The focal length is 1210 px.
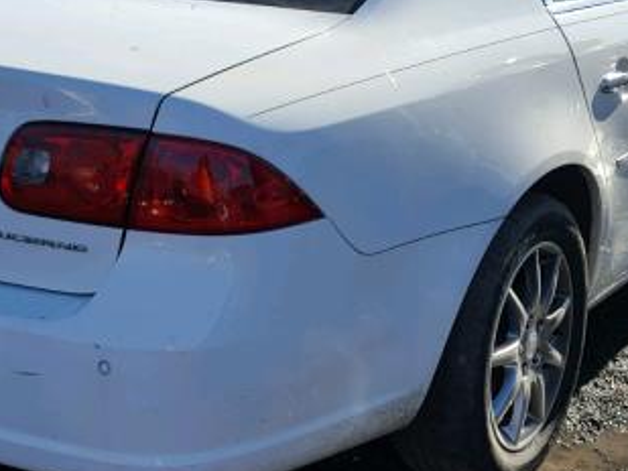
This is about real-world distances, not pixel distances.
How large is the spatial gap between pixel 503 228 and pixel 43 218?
1.04 m

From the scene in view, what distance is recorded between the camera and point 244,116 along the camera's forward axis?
2.15m

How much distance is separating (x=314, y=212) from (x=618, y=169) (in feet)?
4.23

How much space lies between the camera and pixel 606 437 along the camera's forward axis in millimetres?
3375

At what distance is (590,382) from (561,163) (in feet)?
3.47

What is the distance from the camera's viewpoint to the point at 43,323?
7.14ft

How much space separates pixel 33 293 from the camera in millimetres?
2234

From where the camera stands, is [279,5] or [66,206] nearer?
[66,206]

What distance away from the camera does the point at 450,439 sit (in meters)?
2.75

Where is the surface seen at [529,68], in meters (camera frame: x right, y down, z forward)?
(0.50, -0.39, 2.79)

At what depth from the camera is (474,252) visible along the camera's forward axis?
259 centimetres

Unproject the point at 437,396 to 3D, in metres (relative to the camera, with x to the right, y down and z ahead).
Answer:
(0.27, 0.35, 2.70)

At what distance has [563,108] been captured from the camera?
2899 mm

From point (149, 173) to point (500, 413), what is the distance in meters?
1.21

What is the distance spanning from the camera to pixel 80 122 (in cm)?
217

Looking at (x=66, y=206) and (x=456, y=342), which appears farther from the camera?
(x=456, y=342)

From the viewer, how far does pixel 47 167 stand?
2192mm

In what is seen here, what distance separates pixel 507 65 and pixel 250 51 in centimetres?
68

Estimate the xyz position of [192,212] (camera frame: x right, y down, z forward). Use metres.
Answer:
(-0.22, -0.04, 2.13)

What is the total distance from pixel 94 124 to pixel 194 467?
65cm
